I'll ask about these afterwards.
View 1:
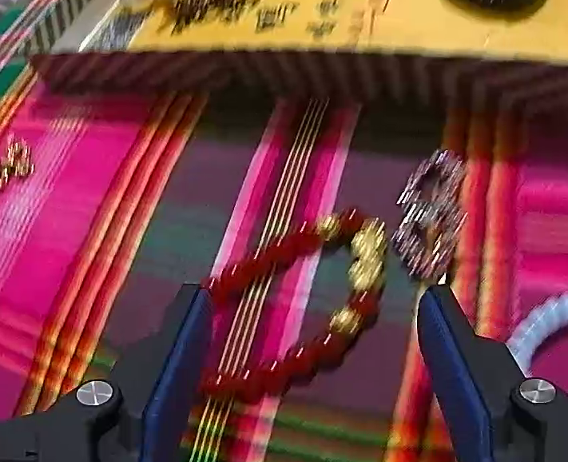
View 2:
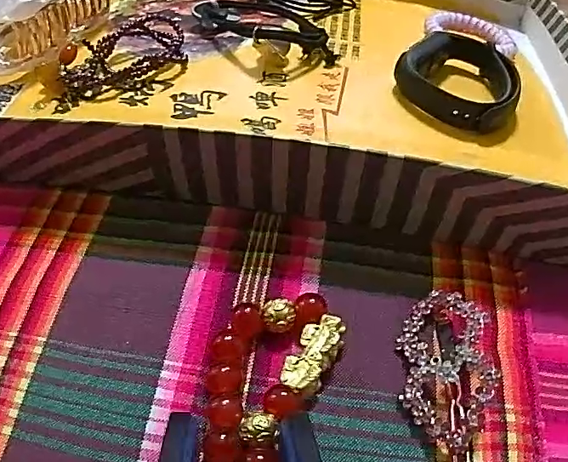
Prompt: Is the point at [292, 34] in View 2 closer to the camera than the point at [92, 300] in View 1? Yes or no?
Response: No.

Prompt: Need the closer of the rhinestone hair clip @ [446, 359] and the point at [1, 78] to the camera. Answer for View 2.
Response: rhinestone hair clip @ [446, 359]

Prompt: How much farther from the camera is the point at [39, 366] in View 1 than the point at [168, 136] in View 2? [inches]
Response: 1.1

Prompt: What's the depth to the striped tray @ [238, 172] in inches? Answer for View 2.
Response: 6.4

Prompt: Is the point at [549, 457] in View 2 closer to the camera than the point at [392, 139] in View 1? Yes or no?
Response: Yes.

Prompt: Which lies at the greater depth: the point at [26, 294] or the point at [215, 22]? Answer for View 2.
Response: point at [215, 22]

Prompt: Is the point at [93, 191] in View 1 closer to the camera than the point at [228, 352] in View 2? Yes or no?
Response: No.

